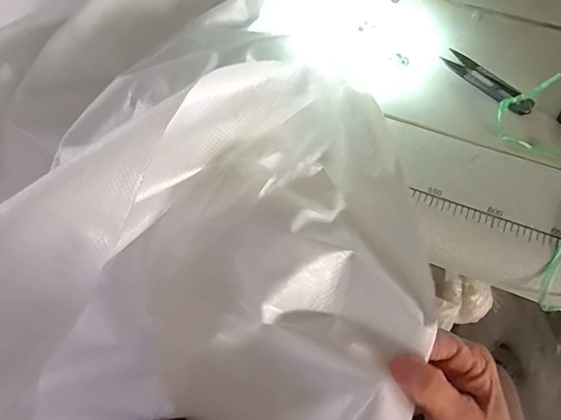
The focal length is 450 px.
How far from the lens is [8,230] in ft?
0.941

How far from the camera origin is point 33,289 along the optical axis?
30.4cm

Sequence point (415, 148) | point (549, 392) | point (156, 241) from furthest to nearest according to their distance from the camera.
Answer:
point (549, 392) > point (415, 148) > point (156, 241)

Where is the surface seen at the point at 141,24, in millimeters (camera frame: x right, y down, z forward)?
(-125, -167, 425)

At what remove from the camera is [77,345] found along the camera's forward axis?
0.434 metres

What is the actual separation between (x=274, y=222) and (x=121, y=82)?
195 mm

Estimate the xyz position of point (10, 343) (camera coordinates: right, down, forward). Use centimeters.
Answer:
(-18.1, 9.0, 31.2)

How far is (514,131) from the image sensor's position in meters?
0.390

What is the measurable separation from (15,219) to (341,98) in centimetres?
24.8

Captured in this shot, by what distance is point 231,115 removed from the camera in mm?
339

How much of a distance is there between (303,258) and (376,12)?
29.7 cm

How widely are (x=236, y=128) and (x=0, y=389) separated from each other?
0.246 m

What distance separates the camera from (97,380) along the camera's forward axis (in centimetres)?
44.8

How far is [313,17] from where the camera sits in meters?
0.437

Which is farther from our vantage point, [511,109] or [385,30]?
[385,30]

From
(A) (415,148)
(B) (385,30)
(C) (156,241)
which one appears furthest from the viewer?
(B) (385,30)

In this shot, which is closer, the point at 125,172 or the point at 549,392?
the point at 125,172

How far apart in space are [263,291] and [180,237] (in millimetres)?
77

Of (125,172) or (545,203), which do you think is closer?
(125,172)

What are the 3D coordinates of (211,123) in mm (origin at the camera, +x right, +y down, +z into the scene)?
(-49, -62, 332)

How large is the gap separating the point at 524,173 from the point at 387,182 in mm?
135

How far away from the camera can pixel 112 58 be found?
0.421 meters

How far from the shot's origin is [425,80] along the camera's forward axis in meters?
0.426
